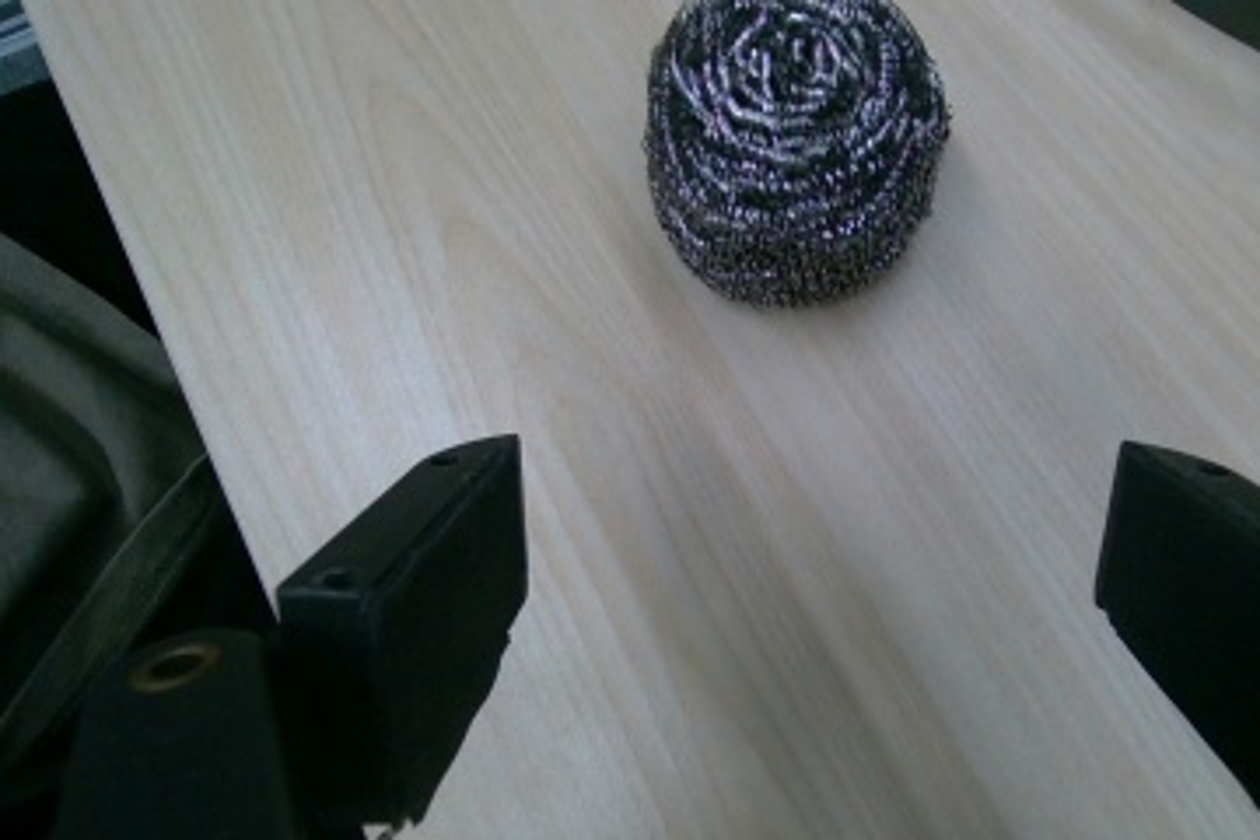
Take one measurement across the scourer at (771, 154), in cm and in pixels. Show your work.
Actual size ~ 5.3 cm
Endpoints: (649, 154), (939, 154)
Size in the image = 939 - 649 = 290 px
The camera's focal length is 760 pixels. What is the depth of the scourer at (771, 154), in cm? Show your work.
Depth = focal length * actual size / size in the image = 760 * 5.3 / 290 = 13.9 cm
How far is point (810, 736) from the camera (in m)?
0.145
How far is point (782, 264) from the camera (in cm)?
14.1
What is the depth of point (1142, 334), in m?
0.162
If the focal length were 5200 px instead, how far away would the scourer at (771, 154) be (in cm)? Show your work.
Depth = focal length * actual size / size in the image = 5200 * 5.3 / 290 = 95.0 cm
